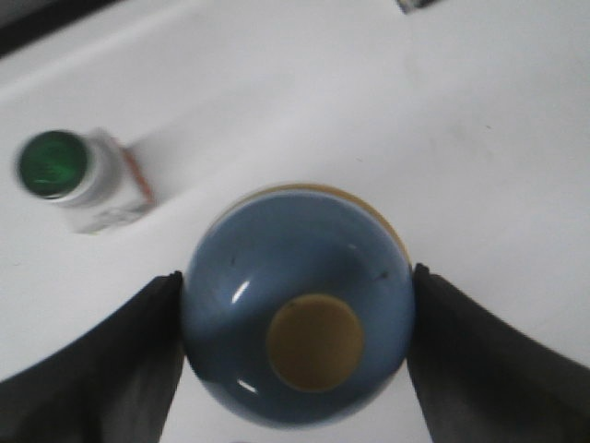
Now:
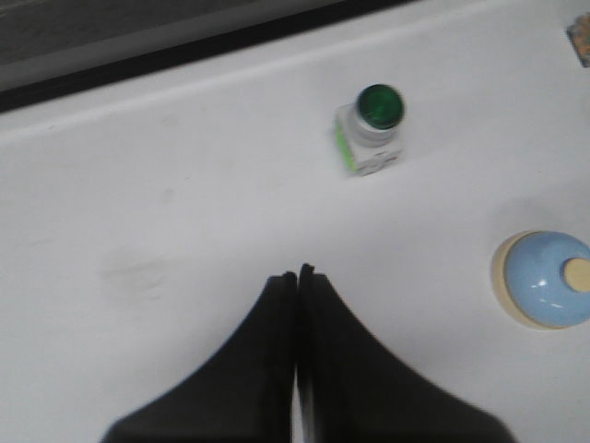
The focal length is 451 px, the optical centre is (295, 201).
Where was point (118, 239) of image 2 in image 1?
out of view
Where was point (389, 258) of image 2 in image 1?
hidden
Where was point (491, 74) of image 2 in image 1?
[290, 50]
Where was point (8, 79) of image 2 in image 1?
out of view
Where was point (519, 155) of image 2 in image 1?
[340, 148]
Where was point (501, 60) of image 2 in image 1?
[299, 30]
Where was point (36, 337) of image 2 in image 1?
out of view
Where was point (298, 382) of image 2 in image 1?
on the gripper
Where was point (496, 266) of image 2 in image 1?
hidden
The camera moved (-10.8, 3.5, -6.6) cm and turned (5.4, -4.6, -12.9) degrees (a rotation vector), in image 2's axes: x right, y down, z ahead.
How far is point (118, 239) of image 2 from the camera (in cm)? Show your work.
Match in image 1: out of view, so can't triangulate
Depth ≈ 29.2 cm
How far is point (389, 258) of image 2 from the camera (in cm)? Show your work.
Match in image 1: hidden, so can't triangulate
Depth ≈ 30.2 cm
